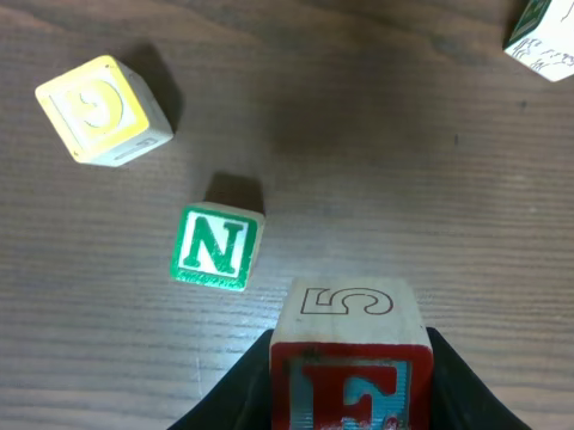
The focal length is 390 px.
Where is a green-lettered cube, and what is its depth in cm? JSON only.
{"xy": [221, 228], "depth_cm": 14.8}
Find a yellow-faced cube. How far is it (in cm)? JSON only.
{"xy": [98, 103], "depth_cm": 14.0}
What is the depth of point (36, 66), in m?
0.163
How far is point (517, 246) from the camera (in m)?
0.195
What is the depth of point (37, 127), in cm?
16.5
